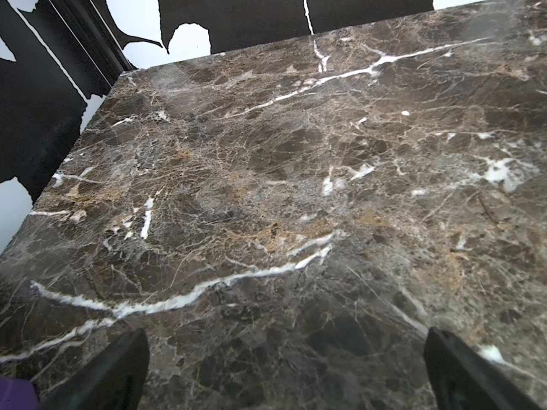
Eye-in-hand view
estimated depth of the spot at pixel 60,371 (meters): 0.18
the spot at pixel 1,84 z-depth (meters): 0.30
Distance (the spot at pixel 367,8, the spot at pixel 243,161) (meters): 0.27
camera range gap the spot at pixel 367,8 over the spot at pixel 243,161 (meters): 0.10
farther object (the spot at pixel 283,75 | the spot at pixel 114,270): spot at pixel 283,75
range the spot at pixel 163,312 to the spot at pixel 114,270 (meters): 0.06
